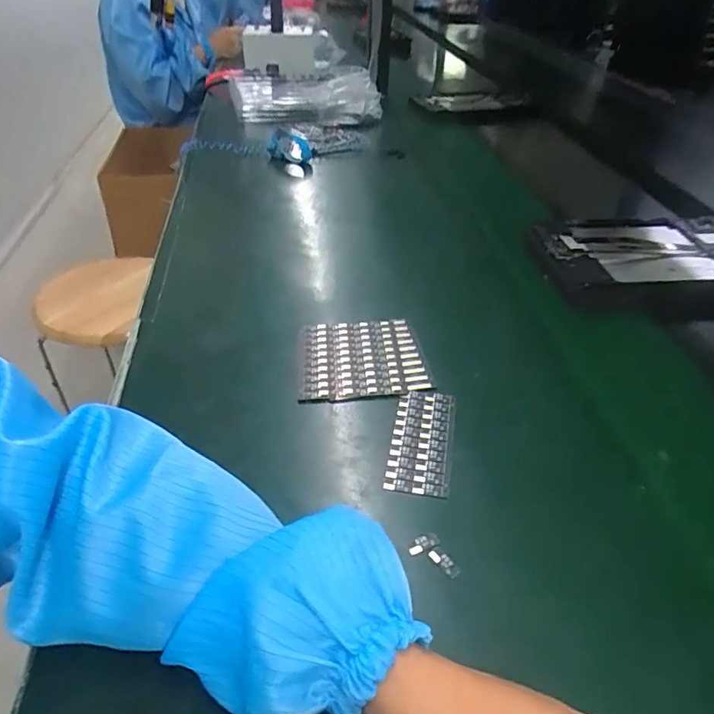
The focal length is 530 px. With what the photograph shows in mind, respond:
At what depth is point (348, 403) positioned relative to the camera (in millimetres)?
423

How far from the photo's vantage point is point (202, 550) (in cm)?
24.3

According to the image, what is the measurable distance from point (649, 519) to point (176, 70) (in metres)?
1.53

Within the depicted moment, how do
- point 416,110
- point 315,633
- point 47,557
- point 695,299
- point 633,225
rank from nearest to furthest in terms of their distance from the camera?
point 315,633 → point 47,557 → point 695,299 → point 633,225 → point 416,110

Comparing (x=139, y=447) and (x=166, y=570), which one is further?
(x=139, y=447)

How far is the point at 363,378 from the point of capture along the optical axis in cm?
43.9

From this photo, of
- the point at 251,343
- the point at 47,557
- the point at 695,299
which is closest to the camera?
the point at 47,557

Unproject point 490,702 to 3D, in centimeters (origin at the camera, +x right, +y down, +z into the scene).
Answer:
(5.1, 13.2, 19.9)

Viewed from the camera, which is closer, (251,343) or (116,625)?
(116,625)

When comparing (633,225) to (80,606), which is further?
(633,225)

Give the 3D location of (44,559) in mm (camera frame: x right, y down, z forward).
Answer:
(-157, 102, 267)

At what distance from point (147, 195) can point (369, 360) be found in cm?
104.7

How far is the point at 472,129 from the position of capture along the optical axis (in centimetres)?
111.7

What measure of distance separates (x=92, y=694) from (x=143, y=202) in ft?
3.99

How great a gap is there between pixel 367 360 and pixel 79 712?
0.984ft

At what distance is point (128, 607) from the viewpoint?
24.0 centimetres

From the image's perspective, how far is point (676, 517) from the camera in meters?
0.35

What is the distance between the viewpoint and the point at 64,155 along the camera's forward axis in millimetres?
1352

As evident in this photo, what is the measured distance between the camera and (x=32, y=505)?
9.55 inches

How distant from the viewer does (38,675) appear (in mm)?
262

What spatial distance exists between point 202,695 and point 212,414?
0.20 meters

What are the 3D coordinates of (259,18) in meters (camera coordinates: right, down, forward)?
(-0.285, -0.992, 1.564)

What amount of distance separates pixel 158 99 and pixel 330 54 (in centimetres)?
48.7
